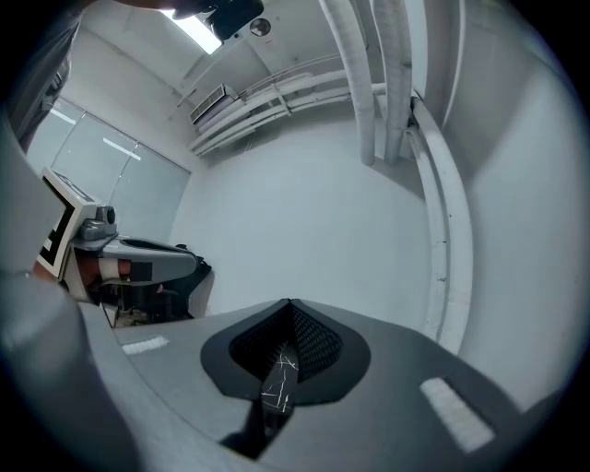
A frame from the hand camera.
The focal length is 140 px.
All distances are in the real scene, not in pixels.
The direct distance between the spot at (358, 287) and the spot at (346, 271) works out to 0.13 metres.
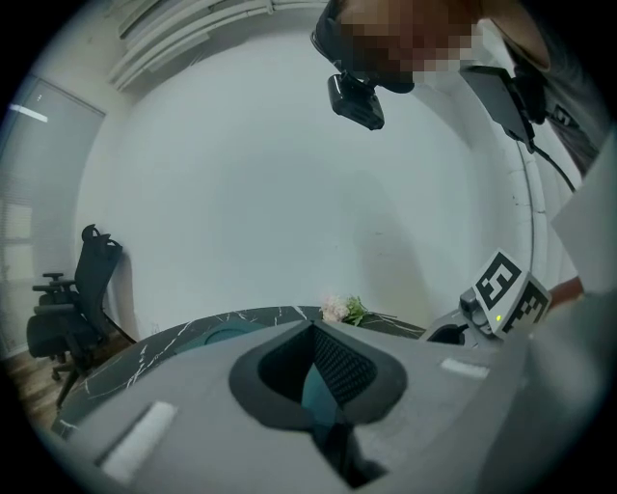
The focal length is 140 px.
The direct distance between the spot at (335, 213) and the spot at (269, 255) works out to 0.28 metres.
